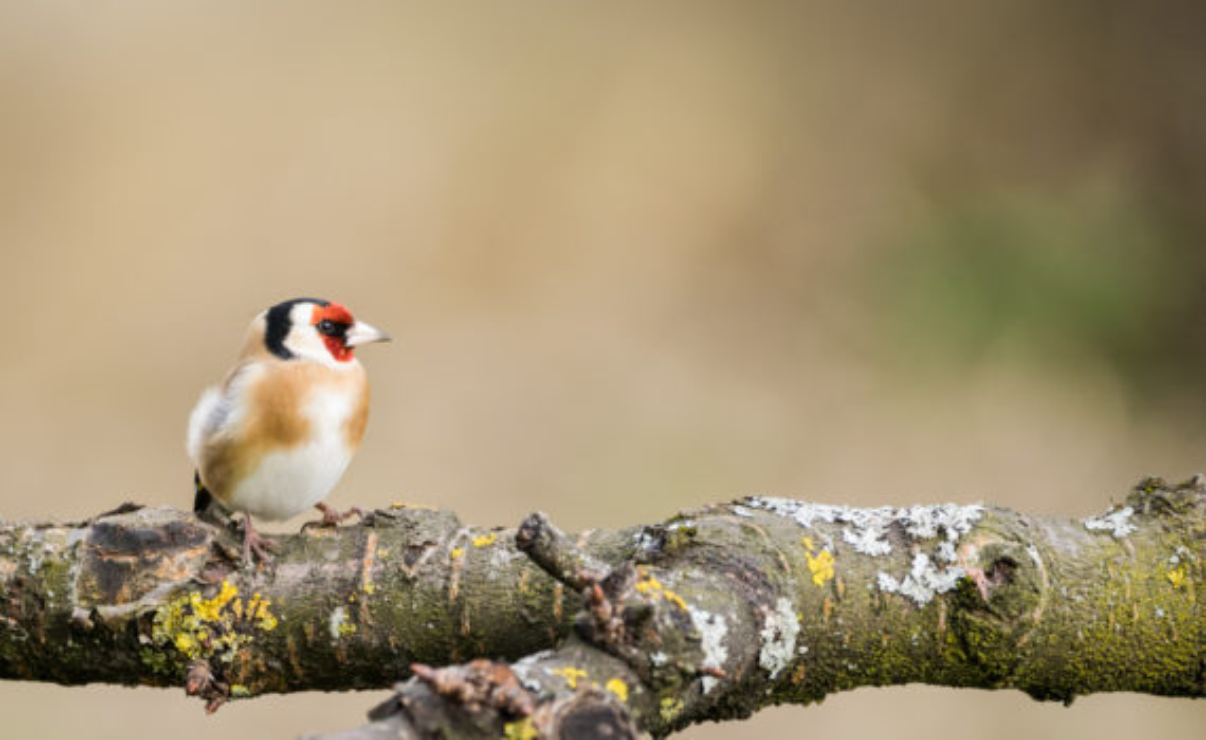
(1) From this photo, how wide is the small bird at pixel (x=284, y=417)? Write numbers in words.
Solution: four centimetres
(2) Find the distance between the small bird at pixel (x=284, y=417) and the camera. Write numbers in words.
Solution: fifty-three centimetres
